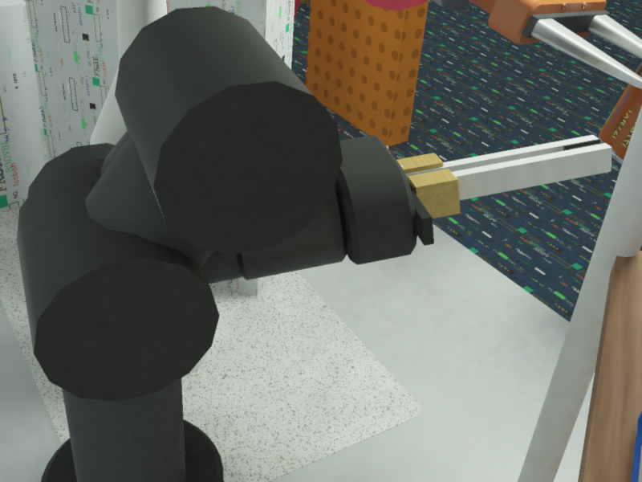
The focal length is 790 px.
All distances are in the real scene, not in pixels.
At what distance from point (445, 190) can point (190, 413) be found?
259 mm

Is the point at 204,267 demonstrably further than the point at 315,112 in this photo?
Yes

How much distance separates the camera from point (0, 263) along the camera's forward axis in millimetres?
702

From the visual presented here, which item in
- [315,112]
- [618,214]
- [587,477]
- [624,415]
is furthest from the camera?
[618,214]

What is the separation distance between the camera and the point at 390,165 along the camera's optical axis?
43.4 centimetres

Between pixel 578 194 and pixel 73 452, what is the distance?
185.8 centimetres

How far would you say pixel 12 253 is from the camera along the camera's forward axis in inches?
28.13

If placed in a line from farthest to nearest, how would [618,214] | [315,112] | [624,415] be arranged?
[618,214] > [315,112] > [624,415]

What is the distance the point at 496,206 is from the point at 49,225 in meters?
1.747

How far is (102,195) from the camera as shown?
0.362 meters

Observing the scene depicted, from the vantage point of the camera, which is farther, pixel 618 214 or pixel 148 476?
pixel 148 476

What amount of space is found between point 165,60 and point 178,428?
0.697 ft

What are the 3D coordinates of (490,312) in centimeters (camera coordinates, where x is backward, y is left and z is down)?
(-69.5, -14.9, 6.3)

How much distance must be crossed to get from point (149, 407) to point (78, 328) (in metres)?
0.082

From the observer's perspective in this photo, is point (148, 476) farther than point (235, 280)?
No

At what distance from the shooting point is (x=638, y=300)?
0.340 meters

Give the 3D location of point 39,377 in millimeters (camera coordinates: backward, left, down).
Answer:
(-592, 211, 103)

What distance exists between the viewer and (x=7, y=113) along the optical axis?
2.363ft

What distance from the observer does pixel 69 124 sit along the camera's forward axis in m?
0.658

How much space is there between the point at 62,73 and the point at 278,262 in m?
0.302

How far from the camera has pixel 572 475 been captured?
553mm

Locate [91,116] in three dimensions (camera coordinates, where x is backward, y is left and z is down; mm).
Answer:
(-645, 188, -102)

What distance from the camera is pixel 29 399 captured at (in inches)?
22.63
